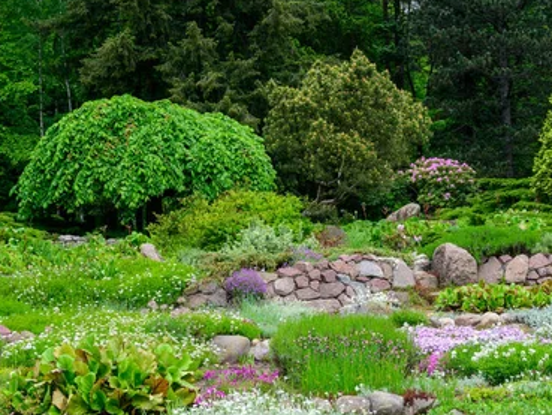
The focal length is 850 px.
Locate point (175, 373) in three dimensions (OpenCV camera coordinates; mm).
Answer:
(-721, 1200, 6217)

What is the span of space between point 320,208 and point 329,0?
43.2 ft

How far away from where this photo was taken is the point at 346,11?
29284 millimetres

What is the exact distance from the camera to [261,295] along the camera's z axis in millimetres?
11056

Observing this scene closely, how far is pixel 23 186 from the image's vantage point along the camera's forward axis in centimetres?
1760

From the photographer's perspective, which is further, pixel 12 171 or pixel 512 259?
pixel 12 171

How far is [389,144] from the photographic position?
58.7 feet

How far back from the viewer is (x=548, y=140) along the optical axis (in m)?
16.4

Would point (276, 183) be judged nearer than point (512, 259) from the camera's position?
No

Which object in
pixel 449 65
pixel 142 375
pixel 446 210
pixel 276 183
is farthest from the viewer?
pixel 449 65

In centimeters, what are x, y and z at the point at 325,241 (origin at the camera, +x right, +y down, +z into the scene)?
(85, 59, 1466)

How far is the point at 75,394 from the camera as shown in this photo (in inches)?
232

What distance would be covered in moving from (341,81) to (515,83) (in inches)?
347

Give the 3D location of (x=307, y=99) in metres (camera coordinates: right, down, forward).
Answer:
(0.65, -2.21, 17.57)

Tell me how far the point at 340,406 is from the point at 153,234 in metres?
9.55

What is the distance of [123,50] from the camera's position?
22684 mm

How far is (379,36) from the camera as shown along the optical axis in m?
29.6

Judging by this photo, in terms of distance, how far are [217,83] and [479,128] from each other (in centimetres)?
809

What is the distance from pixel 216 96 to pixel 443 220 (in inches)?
362

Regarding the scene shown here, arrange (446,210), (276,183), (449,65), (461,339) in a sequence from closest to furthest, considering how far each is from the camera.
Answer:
(461,339) < (446,210) < (276,183) < (449,65)

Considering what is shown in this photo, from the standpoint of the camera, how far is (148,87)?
24708mm

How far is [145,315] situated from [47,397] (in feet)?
11.8

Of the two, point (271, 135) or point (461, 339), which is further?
point (271, 135)
